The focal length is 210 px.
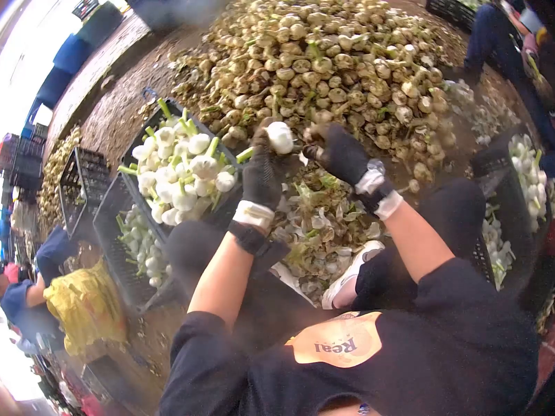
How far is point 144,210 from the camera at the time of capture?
0.559 metres

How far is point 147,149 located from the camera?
0.578m

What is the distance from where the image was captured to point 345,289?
1.785 ft

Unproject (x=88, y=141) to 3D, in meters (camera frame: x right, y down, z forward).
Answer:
(-1.433, -0.505, 1.086)

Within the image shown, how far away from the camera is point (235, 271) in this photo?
0.310m

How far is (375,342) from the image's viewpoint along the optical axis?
0.200 metres

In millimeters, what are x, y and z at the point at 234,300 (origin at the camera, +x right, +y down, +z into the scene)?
(-68, 149, 313)

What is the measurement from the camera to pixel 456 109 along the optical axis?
0.573m

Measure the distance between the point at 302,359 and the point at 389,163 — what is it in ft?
2.191

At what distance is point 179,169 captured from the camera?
1.688ft

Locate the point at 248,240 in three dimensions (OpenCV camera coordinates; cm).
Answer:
(-4.3, 4.9, 31.6)

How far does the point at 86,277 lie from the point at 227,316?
0.908m

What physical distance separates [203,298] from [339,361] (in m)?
0.220

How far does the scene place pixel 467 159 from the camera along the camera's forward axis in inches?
22.84

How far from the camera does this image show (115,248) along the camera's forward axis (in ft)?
2.763
